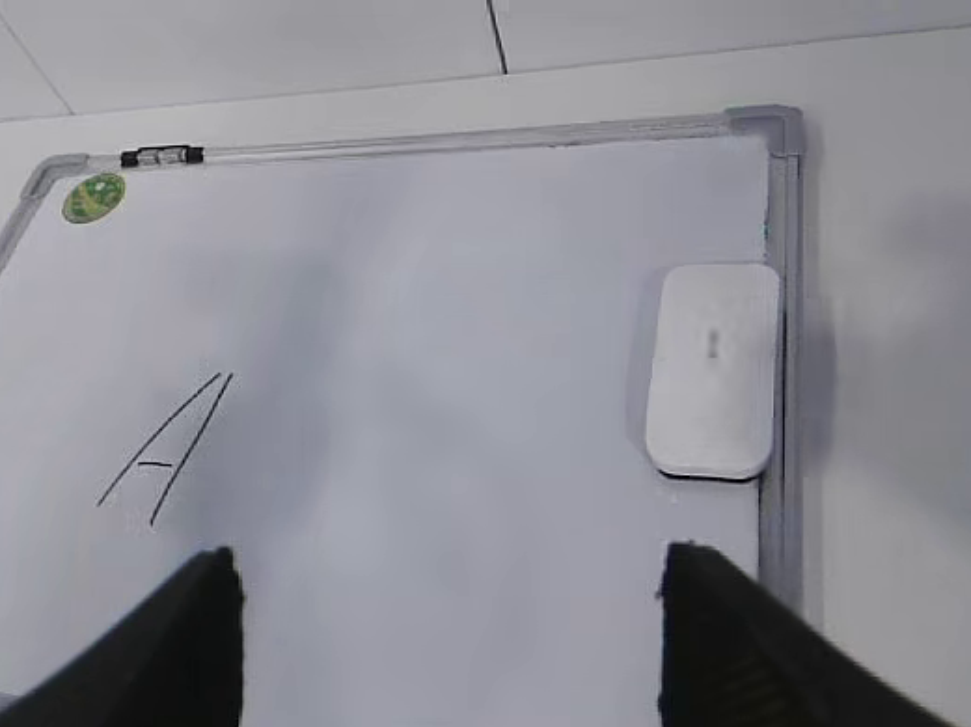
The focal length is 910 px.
Please say whether the white rounded-rectangle plastic eraser is narrow enough for gripper fingers that open to 3.3 cm. Reply YES or NO.

NO

The board located at (x=353, y=364) is the destination. Which way should the white rounded-rectangle plastic eraser be pushed: left or right?

left

